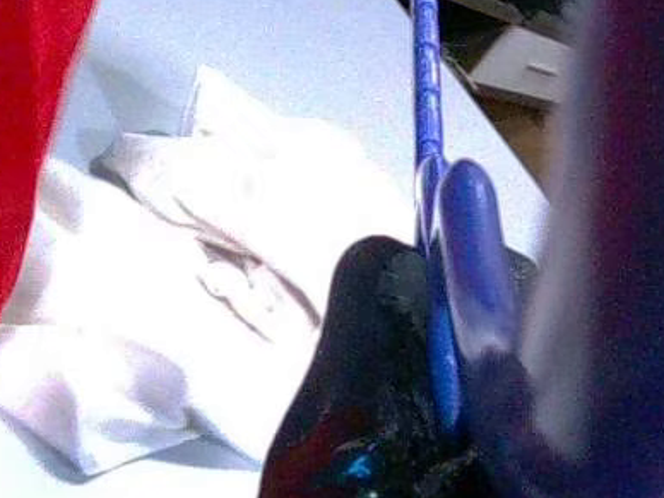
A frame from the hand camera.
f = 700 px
- lens-to-surface at (303, 312) distance: 406 mm
- lens-to-surface at (596, 430) distance: 64 mm
- lens-to-surface at (144, 377) distance: 339 mm
- lens-to-surface at (480, 201) distance: 75 mm
- lens-to-surface at (601, 394) distance: 62 mm
- lens-to-surface at (271, 326) distance: 394 mm
